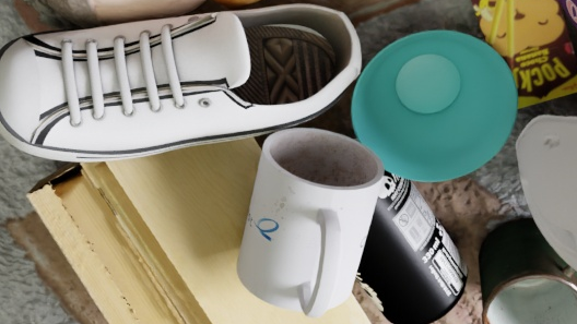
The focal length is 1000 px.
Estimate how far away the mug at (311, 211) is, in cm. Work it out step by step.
Opposite edges: (330, 132), (283, 308)
Physical span ~ 12.3 cm
Apparent span = sqrt((330 - 283)**2 + (308 - 132)**2) = 182 px
Depth = focal length * physical span / apparent span = 1000 * 12.3 / 182 = 67.6 cm
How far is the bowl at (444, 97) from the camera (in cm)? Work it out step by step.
Opposite edges: (350, 105), (517, 105)
Physical span ~ 12.4 cm
Apparent span = 517 - 350 = 167 px
Depth = focal length * physical span / apparent span = 1000 * 12.4 / 167 = 74.3 cm
